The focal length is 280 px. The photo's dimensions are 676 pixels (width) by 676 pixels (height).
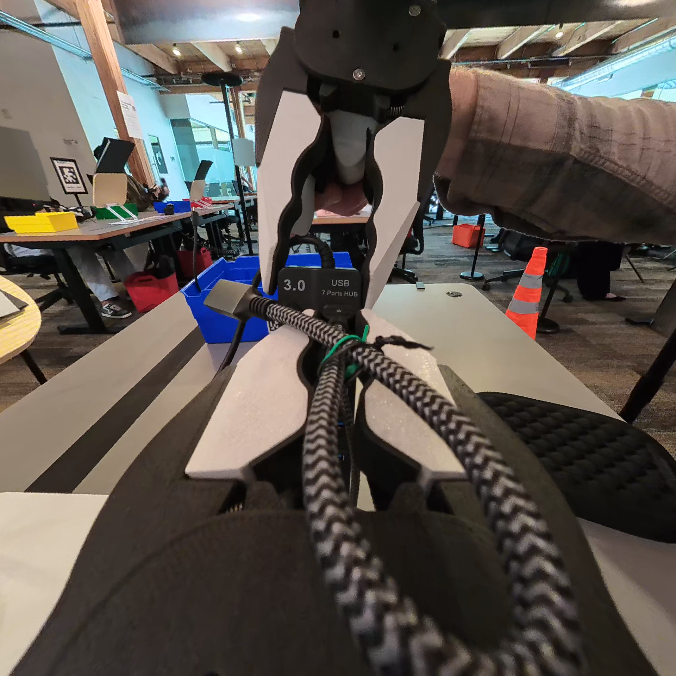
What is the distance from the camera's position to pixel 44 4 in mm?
4184

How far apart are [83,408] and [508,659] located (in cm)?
48.2

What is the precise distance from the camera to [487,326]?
1.723 ft

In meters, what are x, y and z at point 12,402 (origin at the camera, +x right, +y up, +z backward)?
(-1.708, -0.338, -1.490)

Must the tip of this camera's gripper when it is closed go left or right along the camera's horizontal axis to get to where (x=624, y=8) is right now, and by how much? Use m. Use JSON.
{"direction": "right", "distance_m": 3.004}

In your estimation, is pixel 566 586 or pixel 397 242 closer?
pixel 566 586

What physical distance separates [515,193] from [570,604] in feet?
0.927

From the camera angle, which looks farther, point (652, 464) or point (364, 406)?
point (652, 464)

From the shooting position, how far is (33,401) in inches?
14.98

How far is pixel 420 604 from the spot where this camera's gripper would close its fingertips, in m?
0.113

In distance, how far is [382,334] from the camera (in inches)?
4.26

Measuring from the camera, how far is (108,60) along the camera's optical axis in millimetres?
3128

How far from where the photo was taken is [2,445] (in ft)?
1.037

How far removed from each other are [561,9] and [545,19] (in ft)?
0.455

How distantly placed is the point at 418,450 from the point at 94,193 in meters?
2.753

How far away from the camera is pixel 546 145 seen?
0.215 m

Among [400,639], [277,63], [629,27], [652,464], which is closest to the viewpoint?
[400,639]

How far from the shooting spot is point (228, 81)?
291.8cm

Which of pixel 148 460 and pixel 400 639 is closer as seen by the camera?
pixel 400 639

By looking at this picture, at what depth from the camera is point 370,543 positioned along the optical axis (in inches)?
1.88

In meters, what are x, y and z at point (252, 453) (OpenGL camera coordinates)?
(-0.020, -0.027, -0.066)

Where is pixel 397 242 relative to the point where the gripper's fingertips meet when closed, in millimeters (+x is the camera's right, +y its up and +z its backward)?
(31, 39, -7)

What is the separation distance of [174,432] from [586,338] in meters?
2.522

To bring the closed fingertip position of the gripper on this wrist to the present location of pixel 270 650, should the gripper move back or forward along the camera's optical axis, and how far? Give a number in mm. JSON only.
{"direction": "back", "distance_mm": 105}

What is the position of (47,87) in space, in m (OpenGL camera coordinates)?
(-4.767, 4.109, -4.646)

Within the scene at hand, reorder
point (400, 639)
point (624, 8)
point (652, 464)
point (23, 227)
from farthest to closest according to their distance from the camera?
point (624, 8), point (23, 227), point (652, 464), point (400, 639)

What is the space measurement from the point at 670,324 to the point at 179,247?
4.396 meters
